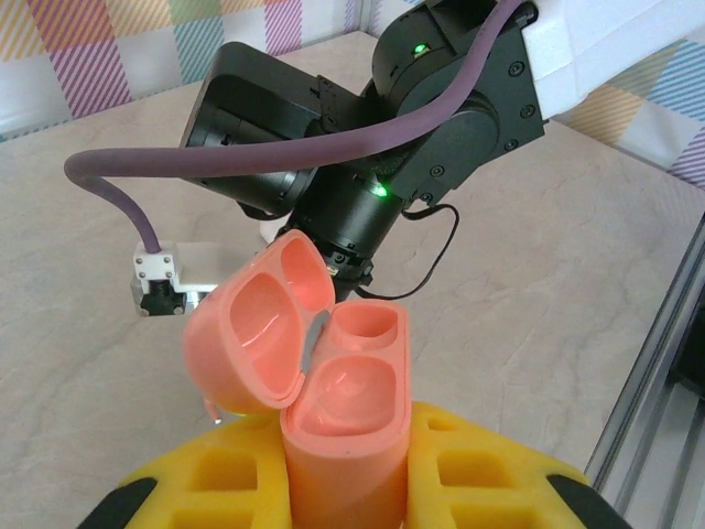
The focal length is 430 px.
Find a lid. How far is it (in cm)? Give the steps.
Location: (282, 298)
Edges: (228, 281), (304, 376)
Size in pixels = sqrt((304 - 228)**2 + (376 - 281)**2) = 122 px
Physical size ~ 2.2 cm
Depth = focal length * physical size / size in pixels = 430 * 2.2 / 122 = 7.8 cm
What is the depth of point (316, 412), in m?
0.07
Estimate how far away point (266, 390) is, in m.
0.07
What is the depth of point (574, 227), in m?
0.55
